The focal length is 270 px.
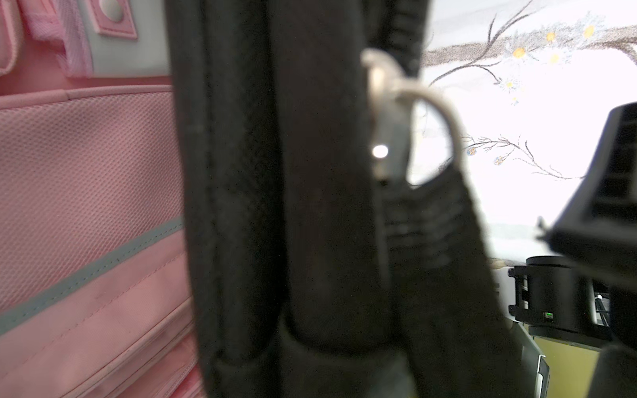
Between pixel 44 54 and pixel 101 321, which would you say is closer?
pixel 44 54

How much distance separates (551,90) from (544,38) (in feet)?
0.32

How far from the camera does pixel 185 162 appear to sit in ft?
0.20

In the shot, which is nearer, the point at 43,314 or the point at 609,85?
the point at 43,314

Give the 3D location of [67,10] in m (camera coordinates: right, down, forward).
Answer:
(-0.132, -0.093, 0.134)

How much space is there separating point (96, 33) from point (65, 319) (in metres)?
0.15

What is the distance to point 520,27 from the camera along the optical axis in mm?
513

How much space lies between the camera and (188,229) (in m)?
0.06

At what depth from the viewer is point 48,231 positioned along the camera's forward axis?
0.461 ft

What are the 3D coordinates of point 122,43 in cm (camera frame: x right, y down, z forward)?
(-12.0, -8.9, 15.7)

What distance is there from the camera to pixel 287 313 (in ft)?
0.21

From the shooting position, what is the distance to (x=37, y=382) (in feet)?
0.46

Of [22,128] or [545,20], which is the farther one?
[545,20]

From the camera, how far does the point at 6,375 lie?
130mm

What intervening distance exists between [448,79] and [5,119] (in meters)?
0.70

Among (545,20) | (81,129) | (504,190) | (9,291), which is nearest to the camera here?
(9,291)

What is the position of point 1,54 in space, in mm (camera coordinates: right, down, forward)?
(-148, -63, 119)

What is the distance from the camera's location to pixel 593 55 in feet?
1.62

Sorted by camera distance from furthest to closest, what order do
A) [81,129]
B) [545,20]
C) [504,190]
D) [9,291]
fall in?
1. [504,190]
2. [545,20]
3. [81,129]
4. [9,291]

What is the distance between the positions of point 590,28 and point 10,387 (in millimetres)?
810

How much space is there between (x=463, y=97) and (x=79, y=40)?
2.229 feet

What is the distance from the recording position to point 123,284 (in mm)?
175

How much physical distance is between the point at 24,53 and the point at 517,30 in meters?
0.70
